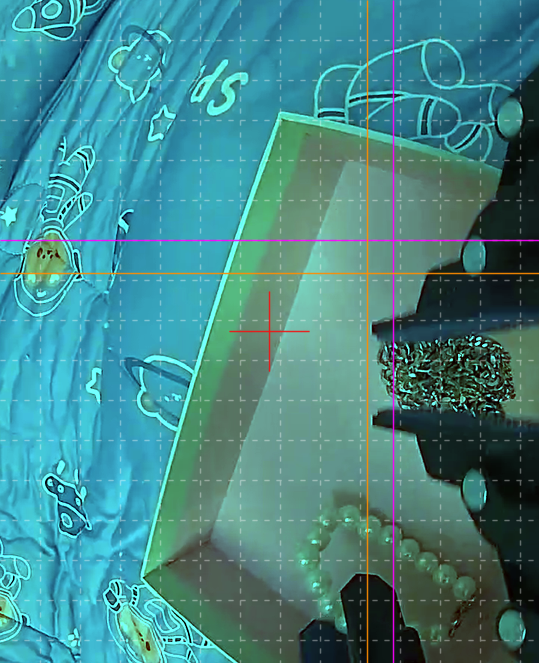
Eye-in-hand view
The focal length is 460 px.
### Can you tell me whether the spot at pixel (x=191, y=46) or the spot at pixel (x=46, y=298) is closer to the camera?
The spot at pixel (x=191, y=46)

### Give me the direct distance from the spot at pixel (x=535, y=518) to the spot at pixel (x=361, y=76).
16.1 cm

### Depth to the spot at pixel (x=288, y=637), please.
17.1 cm

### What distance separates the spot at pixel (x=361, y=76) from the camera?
15.7 cm

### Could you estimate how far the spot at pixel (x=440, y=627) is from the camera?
15.1 cm

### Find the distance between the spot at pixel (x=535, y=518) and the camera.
5.8 cm

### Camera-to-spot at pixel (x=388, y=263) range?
16.7 cm

